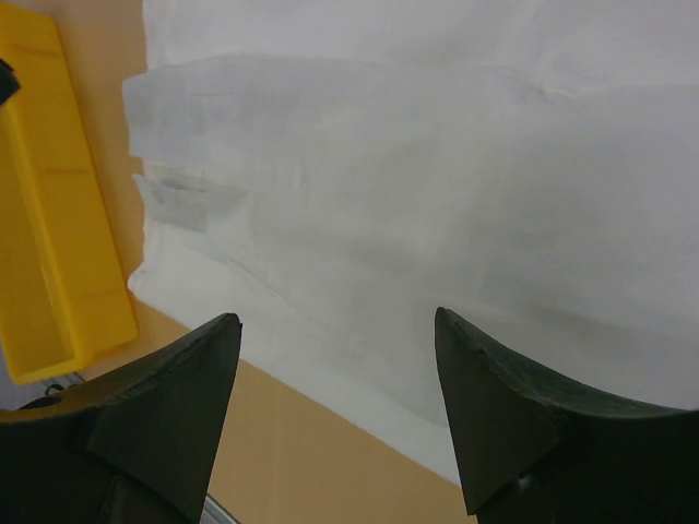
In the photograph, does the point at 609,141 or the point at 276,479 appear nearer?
the point at 609,141

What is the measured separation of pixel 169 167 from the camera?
348mm

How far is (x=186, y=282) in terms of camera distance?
363mm

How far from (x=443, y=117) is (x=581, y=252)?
3.24 inches

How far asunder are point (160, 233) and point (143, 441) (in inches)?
12.90

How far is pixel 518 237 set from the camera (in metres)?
0.182

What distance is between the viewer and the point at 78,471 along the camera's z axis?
0.061m

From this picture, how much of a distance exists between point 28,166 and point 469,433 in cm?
43.4

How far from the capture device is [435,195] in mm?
203

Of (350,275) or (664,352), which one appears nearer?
(664,352)

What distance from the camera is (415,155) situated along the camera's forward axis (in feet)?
0.674

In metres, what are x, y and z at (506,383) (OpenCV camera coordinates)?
(0.030, 0.023, 0.084)

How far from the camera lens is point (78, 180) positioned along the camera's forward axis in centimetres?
40.8

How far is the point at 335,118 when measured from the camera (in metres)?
0.234

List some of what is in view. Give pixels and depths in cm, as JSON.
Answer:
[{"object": "tray", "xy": [55, 217], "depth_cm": 38.7}]

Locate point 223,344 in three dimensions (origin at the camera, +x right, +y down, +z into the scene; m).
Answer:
(-0.038, 0.024, 0.128)

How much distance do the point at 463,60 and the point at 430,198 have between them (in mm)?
61

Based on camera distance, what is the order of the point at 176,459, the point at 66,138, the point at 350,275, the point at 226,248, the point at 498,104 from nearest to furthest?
the point at 176,459 → the point at 498,104 → the point at 350,275 → the point at 226,248 → the point at 66,138
